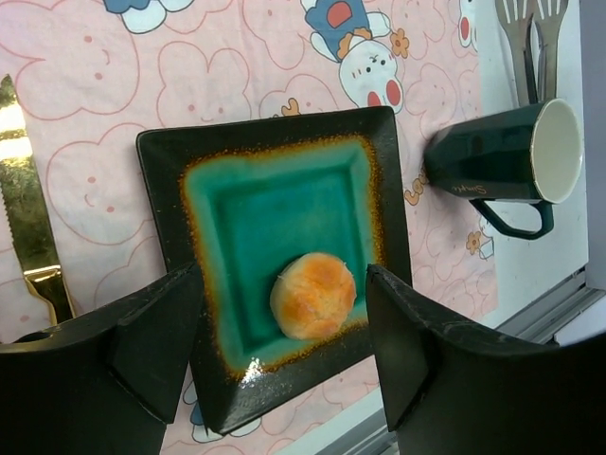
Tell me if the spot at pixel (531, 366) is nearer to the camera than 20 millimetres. no
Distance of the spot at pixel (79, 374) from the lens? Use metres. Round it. 0.06 metres.
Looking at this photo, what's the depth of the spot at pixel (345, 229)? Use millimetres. Maybe 316 millimetres.
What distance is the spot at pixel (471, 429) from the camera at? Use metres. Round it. Around 0.06 metres.
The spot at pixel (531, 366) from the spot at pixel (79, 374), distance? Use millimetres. It's about 71 millimetres.
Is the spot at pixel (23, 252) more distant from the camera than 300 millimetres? no
